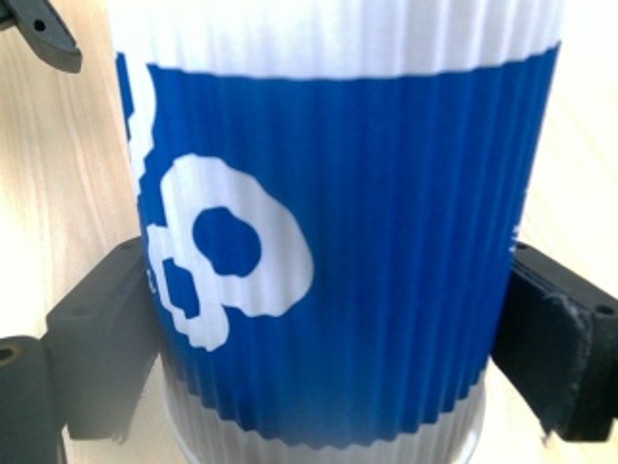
**Question:** How much farther from the viewer is point x=10, y=244 than point x=423, y=281?
[A] 8 cm [B] 4 cm [C] 15 cm [D] 30 cm
**Answer:** C

**Question:** i need the depth for point x=224, y=408
[A] 12 cm [B] 7 cm [C] 4 cm
**Answer:** B

**Question:** what's the real distance point x=10, y=244 to point x=423, y=281
[A] 40 cm [B] 68 cm [C] 23 cm [D] 118 cm
**Answer:** C

